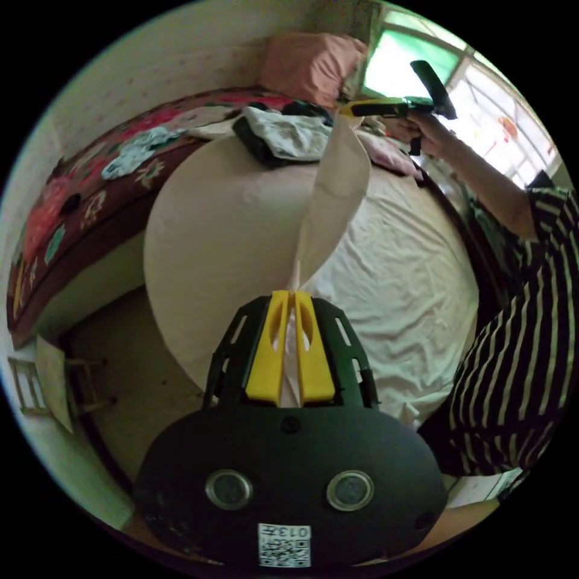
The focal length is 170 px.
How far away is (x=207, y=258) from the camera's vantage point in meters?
0.237

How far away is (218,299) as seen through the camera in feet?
0.731

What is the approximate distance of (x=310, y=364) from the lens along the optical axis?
0.236ft

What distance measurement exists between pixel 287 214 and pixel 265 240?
2.90 inches

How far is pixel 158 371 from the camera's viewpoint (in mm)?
727

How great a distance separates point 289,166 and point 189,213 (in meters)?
0.256

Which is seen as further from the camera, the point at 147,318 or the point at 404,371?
the point at 147,318

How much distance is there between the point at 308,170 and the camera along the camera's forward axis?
13.64 inches

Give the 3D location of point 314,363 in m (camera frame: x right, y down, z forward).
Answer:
(0.011, 0.031, 0.072)

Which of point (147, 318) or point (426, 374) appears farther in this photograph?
point (147, 318)

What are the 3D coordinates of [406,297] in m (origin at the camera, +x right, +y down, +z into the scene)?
(0.228, 0.005, 0.288)

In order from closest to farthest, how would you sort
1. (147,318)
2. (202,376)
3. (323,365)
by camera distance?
(323,365)
(202,376)
(147,318)

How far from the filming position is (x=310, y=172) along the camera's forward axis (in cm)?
34.6

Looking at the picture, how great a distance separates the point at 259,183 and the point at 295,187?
0.075 metres

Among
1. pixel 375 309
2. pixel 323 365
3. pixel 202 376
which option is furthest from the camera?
pixel 375 309

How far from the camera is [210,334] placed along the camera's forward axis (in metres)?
0.207

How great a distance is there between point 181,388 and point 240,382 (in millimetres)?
1014

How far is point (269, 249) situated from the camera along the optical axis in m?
0.261

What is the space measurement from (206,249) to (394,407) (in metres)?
0.406

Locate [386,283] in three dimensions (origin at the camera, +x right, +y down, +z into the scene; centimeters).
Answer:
(18.0, -2.1, 28.7)

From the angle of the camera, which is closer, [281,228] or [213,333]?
[213,333]

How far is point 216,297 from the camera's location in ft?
0.733

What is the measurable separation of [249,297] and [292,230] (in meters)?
0.139
